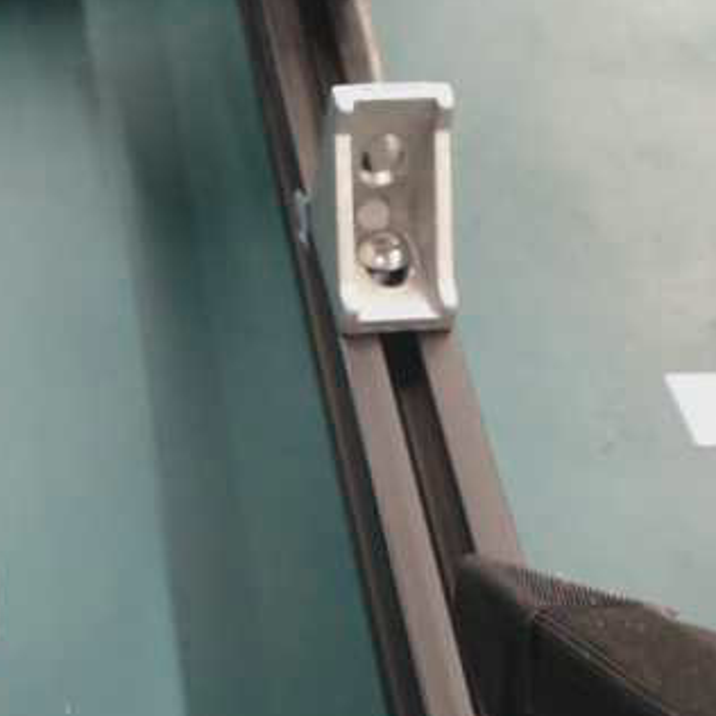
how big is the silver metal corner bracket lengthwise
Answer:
3.8 cm
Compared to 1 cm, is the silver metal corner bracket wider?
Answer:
yes
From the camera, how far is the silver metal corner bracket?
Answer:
23.9 cm
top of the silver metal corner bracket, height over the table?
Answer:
6.5 cm
